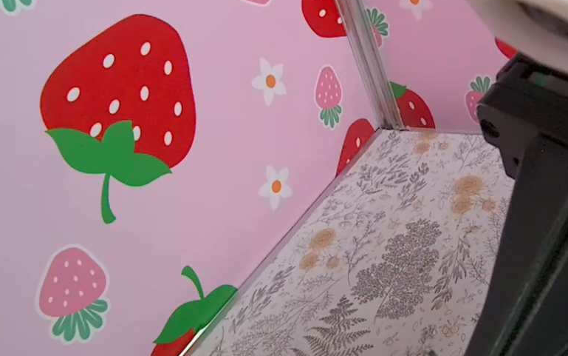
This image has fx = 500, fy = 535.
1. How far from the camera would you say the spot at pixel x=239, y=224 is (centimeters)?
75.5 cm.
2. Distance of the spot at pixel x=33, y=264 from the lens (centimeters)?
59.5 cm.
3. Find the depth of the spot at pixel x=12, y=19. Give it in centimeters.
56.3 cm.
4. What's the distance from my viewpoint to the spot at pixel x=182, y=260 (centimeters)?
70.3 cm.
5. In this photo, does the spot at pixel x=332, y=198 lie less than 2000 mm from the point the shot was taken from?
Yep.
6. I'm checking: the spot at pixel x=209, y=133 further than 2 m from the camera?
Nope.
